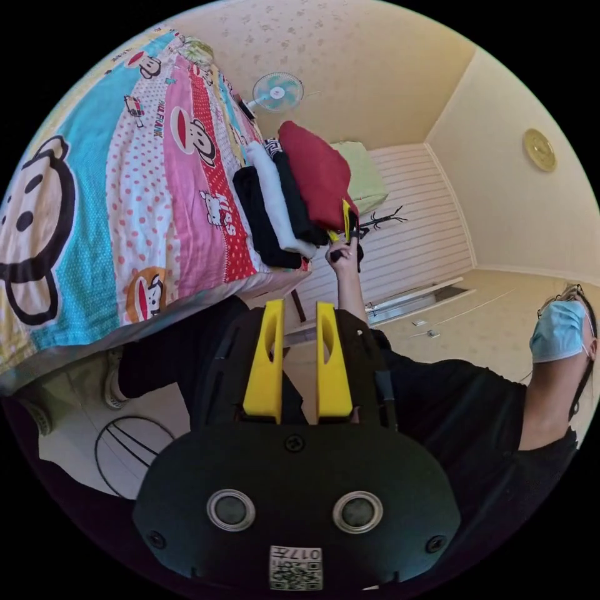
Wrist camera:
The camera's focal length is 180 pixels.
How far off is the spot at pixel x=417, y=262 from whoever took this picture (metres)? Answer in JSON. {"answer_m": 2.116}
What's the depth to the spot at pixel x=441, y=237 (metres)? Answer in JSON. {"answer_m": 1.964}
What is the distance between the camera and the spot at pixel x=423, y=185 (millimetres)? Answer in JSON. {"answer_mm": 1857}
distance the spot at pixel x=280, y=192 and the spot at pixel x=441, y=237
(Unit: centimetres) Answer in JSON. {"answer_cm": 267.4}
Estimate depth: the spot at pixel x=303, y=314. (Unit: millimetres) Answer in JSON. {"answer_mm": 2663}
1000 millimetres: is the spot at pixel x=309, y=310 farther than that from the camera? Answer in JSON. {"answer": true}
